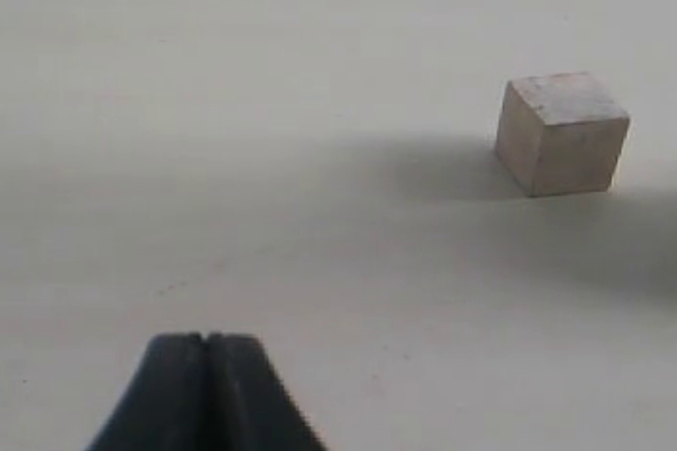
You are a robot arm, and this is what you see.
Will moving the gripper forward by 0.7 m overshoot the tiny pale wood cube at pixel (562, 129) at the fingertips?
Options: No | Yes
Yes
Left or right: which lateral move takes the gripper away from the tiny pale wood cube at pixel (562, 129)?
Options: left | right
left
